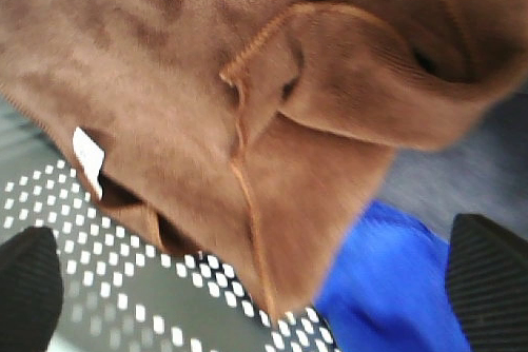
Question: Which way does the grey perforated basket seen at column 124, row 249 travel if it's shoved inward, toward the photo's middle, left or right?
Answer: right

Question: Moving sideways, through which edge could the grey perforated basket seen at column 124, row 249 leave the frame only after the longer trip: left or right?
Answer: right

